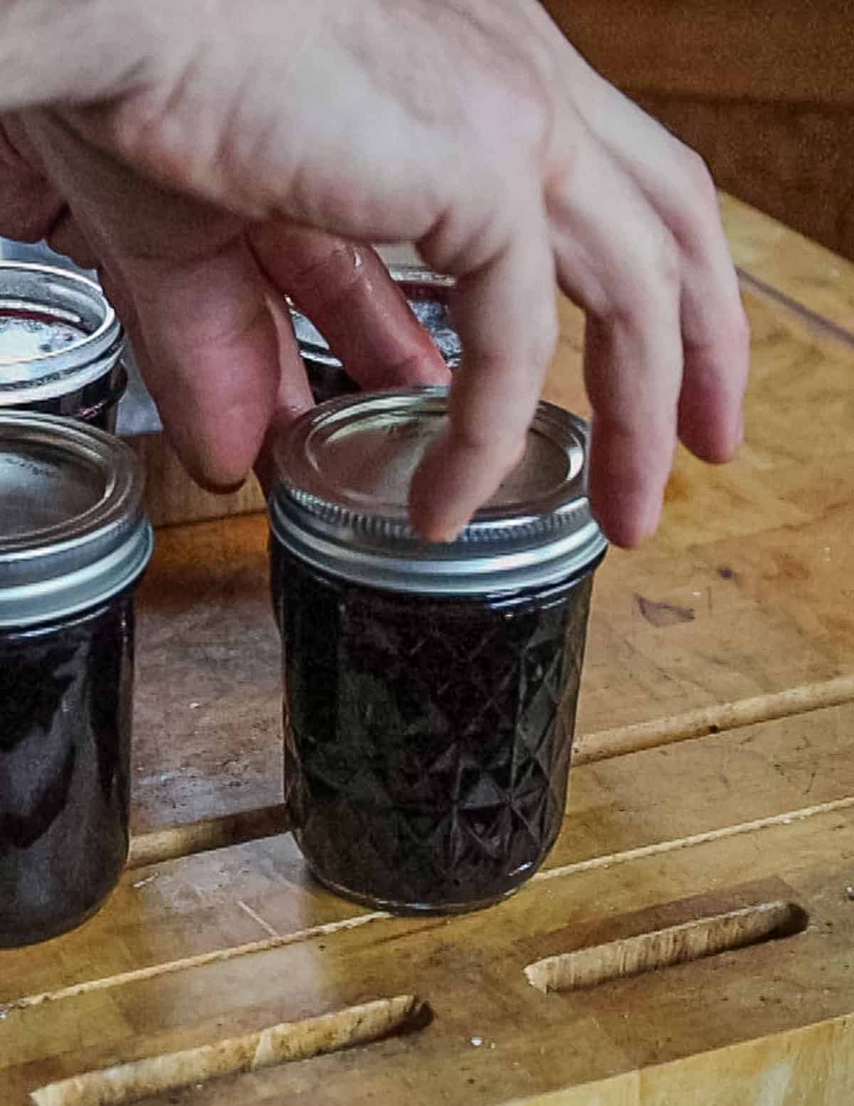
Operator: Looking at the picture, what's the actual width of the jar of dark preserves located at (425, 654) (metres)? A rough figure will do. Number only.
Robot: 0.07
Operator: The metal jar lid located at (372, 498): how long (metres)? A rough figure will do. Number only.
Robot: 0.07
